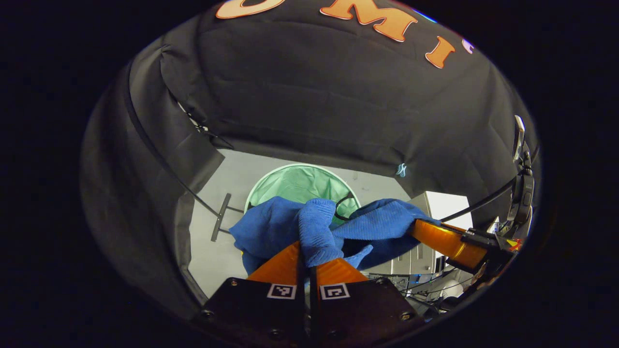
Estimate the real-world distance between the grey floor at (231, 173) and the green laundry hamper at (300, 184). (in cm) Number only.

43.3

From this vantage point, how far off is the surface at (308, 120) (cm)? Number only.

67.5

How far into the scene is the green laundry hamper at (300, 184), counting from the camera (cm)? Number only.

59.7

What distance separates the grey floor at (231, 173) from the camera (cm)? Number only.

78.0

Tell me the distance from the viewpoint to the surface at (210, 123). (in cm) Number only.

65.4

Given the surface at (238, 253) and the surface at (413, 225), return the one farther from the camera.

surface at (238, 253)

Find how much deeper the surface at (405, 186) is than the surface at (314, 159) in this image. (in cm) Number only.

19.3

